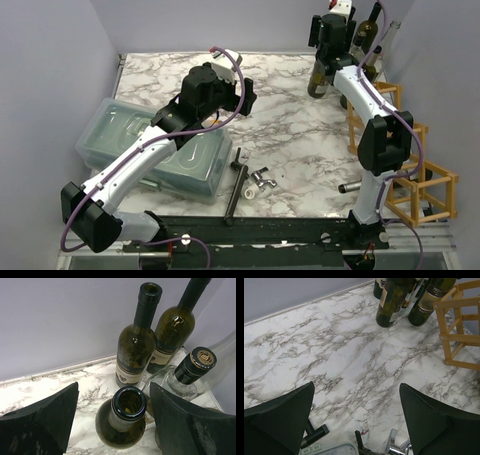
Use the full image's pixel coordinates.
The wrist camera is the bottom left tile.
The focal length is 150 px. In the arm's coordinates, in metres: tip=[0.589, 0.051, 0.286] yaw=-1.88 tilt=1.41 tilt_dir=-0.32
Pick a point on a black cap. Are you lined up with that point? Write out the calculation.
Black cap: pixel (196, 363)
Where the gripper would land if it went straight down: (113, 403)
Gap right in the picture ≈ 0.087 m
Gap up in the picture ≈ 0.020 m
Picture right, in the arm's axes = (cos(yaw), sin(yaw)) = (cos(-1.88), sin(-1.88)) = (-0.304, -0.953)
Picture up, in the arm's axes = (-sin(yaw), cos(yaw)) = (0.953, -0.304)
Move = gap right * picture right + gap up * picture up = 0.087 * (-0.304, -0.953) + 0.020 * (0.953, -0.304) = (-0.007, -0.089) m
Target = tip + move = (0.589, 0.051) + (-0.007, -0.089) = (0.582, -0.038) m
Length of the move = sqrt((-0.007)^2 + (-0.089)^2) = 0.089 m
Lined up (within 0.02 m)? 0.089 >= 0.02, so no
